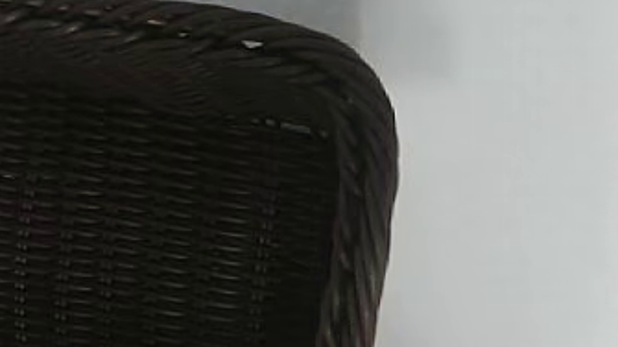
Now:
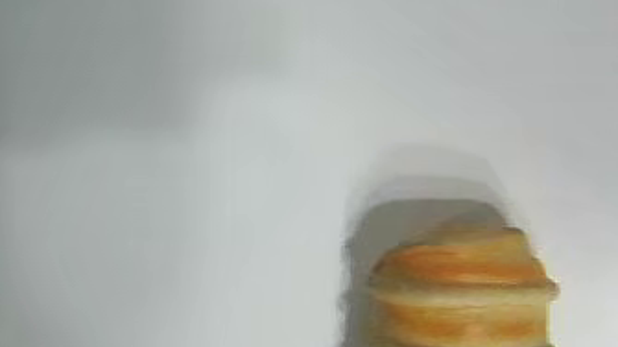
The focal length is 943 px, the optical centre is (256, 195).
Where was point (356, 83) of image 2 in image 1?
out of view
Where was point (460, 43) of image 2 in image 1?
out of view
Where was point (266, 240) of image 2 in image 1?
out of view
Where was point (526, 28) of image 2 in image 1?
out of view
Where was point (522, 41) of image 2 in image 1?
out of view
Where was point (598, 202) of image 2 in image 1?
out of view
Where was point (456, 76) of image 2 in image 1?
out of view
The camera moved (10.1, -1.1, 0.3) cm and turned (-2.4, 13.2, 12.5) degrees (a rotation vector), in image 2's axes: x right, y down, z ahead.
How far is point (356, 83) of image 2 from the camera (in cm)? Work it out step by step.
In image 1: out of view, so can't triangulate
Depth ≈ 35.3 cm
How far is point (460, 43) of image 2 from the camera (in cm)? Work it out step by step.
In image 1: out of view, so can't triangulate
Depth ≈ 34.8 cm
